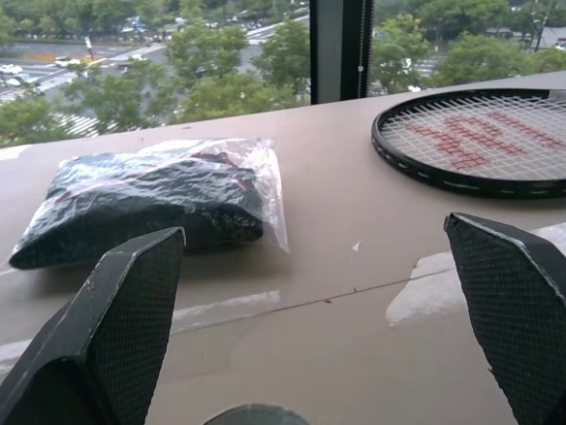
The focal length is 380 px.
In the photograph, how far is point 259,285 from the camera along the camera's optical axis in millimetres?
274

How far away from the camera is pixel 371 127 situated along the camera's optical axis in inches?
18.41

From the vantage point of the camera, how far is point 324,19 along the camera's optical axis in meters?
0.96

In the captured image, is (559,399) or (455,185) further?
(455,185)

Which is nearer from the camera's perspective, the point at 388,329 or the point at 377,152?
the point at 388,329

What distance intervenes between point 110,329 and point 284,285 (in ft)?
0.70

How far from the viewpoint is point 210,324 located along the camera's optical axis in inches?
9.74

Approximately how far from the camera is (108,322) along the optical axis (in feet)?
0.21

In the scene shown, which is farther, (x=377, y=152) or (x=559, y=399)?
(x=377, y=152)

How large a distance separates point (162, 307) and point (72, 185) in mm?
293

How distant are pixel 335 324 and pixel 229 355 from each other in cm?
6.9

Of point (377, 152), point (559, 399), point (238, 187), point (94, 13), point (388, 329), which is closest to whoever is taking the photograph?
point (559, 399)

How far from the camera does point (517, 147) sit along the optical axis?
428 mm

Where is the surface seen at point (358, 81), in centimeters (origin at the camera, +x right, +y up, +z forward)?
(18.9, 32.9, 96.6)

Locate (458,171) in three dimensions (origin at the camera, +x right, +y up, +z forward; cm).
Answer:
(18.1, 4.3, 39.4)

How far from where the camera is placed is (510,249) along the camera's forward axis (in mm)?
75

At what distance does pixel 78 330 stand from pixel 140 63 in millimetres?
1079

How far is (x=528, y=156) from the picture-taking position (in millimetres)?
410

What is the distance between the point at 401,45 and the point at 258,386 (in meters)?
1.04

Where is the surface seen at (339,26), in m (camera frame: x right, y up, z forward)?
(0.133, 0.436, 0.896)

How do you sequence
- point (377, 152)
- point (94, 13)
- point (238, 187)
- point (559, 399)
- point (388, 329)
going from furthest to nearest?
1. point (94, 13)
2. point (377, 152)
3. point (238, 187)
4. point (388, 329)
5. point (559, 399)

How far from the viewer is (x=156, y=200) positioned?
0.945 feet

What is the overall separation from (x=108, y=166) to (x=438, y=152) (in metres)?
0.35
